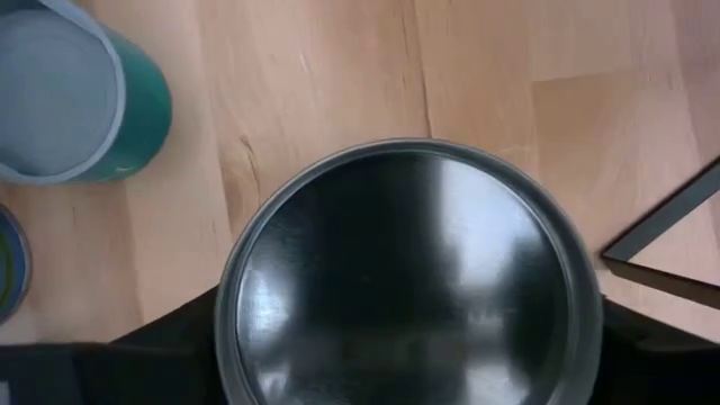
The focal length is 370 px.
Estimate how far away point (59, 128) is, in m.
0.13
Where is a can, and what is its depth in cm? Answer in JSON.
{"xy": [405, 280], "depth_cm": 6.4}
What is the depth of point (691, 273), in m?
0.17
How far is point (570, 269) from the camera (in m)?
0.06
